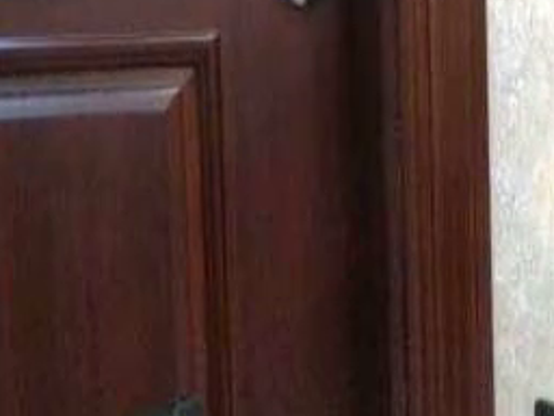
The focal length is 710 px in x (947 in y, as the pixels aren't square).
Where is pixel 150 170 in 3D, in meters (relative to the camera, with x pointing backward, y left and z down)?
(-0.596, 0.104, -0.025)

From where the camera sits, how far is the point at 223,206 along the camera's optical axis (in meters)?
0.605

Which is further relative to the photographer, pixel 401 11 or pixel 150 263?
pixel 150 263

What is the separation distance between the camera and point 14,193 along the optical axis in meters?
0.585

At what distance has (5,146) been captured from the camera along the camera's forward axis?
58.1 centimetres

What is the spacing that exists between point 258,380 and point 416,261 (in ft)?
0.578

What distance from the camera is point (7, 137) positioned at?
58.1 cm

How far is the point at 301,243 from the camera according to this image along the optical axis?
0.613m

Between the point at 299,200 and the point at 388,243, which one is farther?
the point at 299,200

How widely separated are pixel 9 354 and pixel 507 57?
435 mm

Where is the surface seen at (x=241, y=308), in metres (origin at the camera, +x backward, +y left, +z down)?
(-0.613, 0.029, 0.064)

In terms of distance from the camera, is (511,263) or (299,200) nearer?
(511,263)

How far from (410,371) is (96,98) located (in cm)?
30.0

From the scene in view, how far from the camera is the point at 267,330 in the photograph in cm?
61.6

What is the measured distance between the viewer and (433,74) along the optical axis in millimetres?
504

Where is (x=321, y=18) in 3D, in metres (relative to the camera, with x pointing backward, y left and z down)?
(-0.600, -0.039, -0.123)

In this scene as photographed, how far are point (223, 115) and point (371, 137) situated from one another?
127 millimetres

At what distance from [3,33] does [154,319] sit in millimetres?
210

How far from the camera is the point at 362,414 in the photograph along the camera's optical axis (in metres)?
0.593

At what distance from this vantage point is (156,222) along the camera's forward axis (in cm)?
60.0

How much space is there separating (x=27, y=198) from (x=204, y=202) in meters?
0.141
